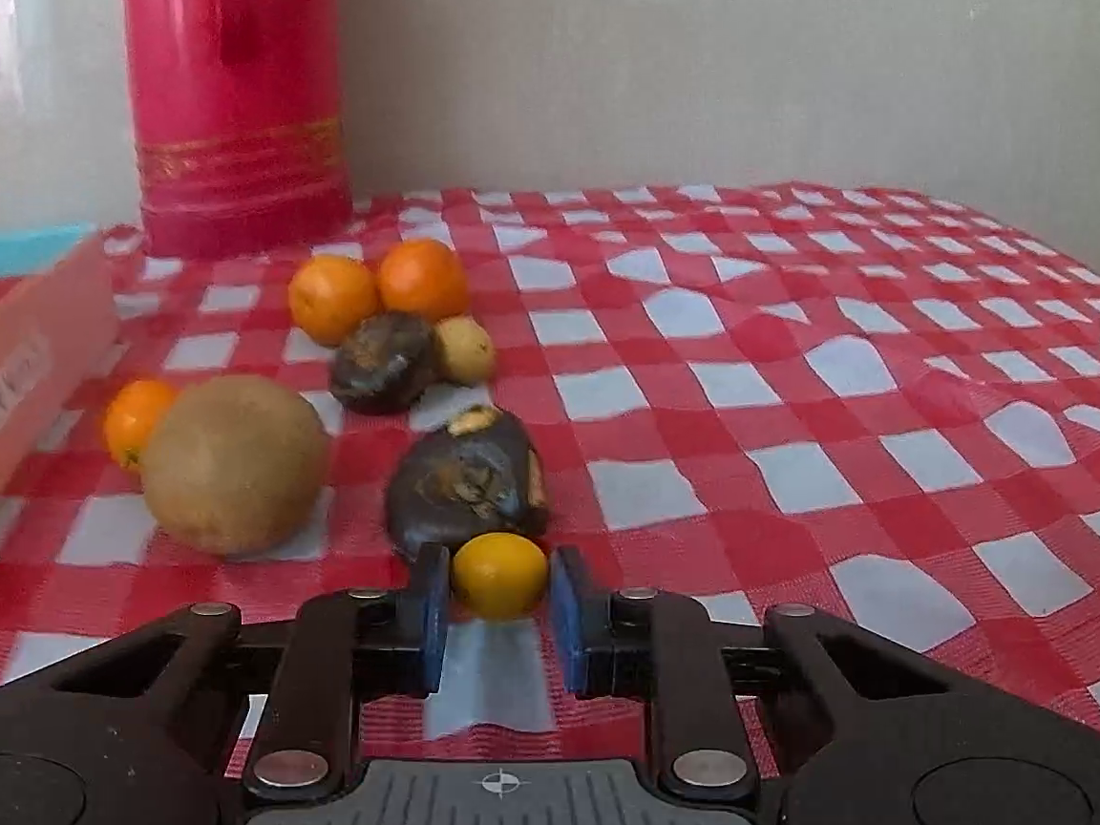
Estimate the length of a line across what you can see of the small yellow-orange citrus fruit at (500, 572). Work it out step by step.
Real size ~ 1.8 cm
Opposite edges: (500, 533), (500, 621)
Size in the image = 621 - 533 = 88 px
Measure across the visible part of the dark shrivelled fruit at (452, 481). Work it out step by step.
Real size ~ 3.8 cm
Opposite edges: (385, 492), (539, 467)
Size in the image = sqrt((539 - 385)**2 + (492 - 467)**2) = 156 px
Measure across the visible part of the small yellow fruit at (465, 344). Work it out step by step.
Real size ~ 2.4 cm
Opposite edges: (460, 316), (473, 385)
Size in the image = sqrt((473 - 460)**2 + (385 - 316)**2) = 70 px
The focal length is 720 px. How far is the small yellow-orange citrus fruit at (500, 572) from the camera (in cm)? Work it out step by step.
Distance from the camera = focal length * real size / size in the image = 720 * 1.8 / 88 = 14.7 cm
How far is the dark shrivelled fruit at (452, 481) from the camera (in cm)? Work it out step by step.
Distance from the camera = focal length * real size / size in the image = 720 * 3.8 / 156 = 17.5 cm
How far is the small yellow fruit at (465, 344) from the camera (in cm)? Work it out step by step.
Distance from the camera = focal length * real size / size in the image = 720 * 2.4 / 70 = 24.7 cm
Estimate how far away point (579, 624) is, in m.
0.102
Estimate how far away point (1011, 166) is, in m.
0.565
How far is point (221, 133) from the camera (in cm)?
35.1
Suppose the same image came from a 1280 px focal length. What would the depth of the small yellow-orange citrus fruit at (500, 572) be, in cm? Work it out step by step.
Distance from the camera = focal length * real size / size in the image = 1280 * 1.8 / 88 = 26.2 cm
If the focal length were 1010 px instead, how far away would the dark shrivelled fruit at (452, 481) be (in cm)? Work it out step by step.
Distance from the camera = focal length * real size / size in the image = 1010 * 3.8 / 156 = 24.6 cm
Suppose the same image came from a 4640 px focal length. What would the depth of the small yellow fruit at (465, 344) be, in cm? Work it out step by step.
Distance from the camera = focal length * real size / size in the image = 4640 * 2.4 / 70 = 159.1 cm
